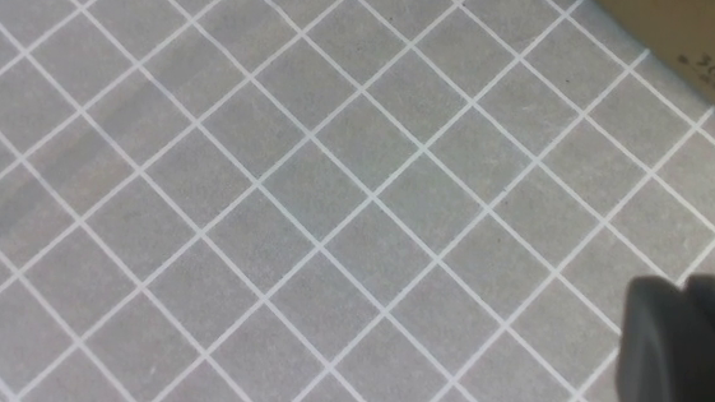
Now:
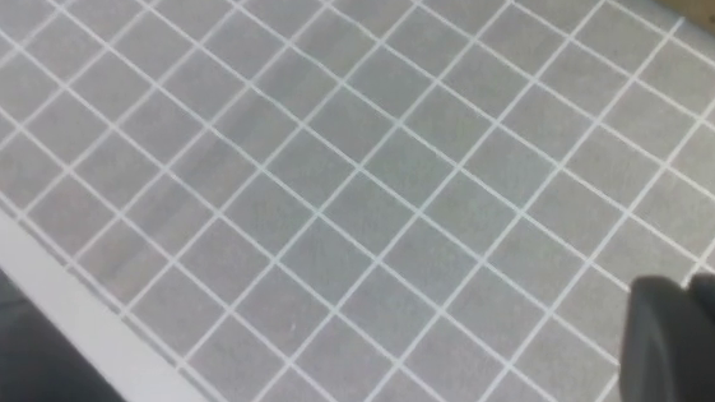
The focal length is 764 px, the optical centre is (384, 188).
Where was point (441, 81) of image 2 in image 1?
[366, 90]
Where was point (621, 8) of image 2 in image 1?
[582, 30]
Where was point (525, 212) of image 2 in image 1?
[441, 259]
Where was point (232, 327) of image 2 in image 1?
[80, 363]
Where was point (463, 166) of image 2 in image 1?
[378, 196]
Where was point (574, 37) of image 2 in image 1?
[524, 57]
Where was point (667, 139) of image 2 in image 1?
[610, 192]
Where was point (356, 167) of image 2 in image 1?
[253, 183]
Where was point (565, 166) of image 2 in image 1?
[493, 209]
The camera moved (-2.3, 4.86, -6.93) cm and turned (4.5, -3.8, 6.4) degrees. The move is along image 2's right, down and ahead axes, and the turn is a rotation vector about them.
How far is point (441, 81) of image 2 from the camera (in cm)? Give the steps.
Match in image 1: (366, 90)
Lens distortion: small
Corrected for the turn = (366, 90) rotated by (-4.5, 3.8, -6.4) degrees = (409, 150)
Parallax in y = 150 - 81 = 69 px
Pixels from centre = 150 - 188 = -38 px
Depth = (focal length * move down - pixels from centre * move ahead) / parallax = (764 * 4.86 - (-38) * (-6.93)) / 69 = (3713.04 - 263.34) / 69 = 3449.7 / 69 = 50.0 cm
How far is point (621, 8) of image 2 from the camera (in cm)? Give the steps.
Match in image 1: (582, 30)
Lens distortion: small
Corrected for the turn = (582, 30) rotated by (-4.5, 3.8, -6.4) degrees = (618, 65)
Parallax in y = 65 - 8 = 57 px
Pixels from centre = 65 - 188 = -123 px
Depth = (focal length * move down - pixels from centre * move ahead) / parallax = (764 * 4.86 - (-123) * (-6.93)) / 57 = (3713.04 - 852.39) / 57 = 2860.65 / 57 = 50.2 cm
